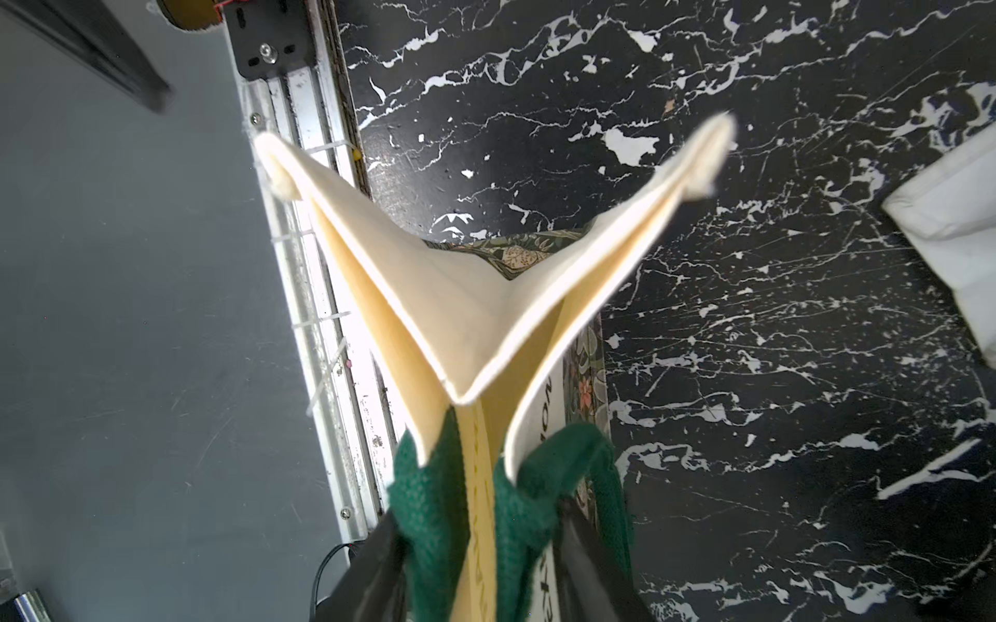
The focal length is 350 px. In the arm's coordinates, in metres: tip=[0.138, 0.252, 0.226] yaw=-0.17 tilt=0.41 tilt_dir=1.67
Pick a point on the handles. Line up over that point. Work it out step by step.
Handles: at (431, 483)
Where the gripper would land: (485, 514)
Error right in the picture ≈ -0.008 m
Error up in the picture ≈ 0.020 m
Picture right, in the arm's axes = (cos(yaw), sin(yaw)) = (cos(-0.17), sin(-0.17)) = (0.986, -0.169)
Picture up, in the arm's axes = (-sin(yaw), cos(yaw)) = (0.169, 0.986)
Move = error right × picture right + error up × picture up = -0.008 × (0.986, -0.169) + 0.020 × (0.169, 0.986) = (-0.005, 0.021) m
Goal = tip + move = (0.138, 0.252) + (-0.005, 0.021) = (0.133, 0.273) m
Distance to move = √((-0.005)² + 0.021²) = 0.022 m
Lined up before moving (within 0.02 m)? 0.022 ≥ 0.02, so no
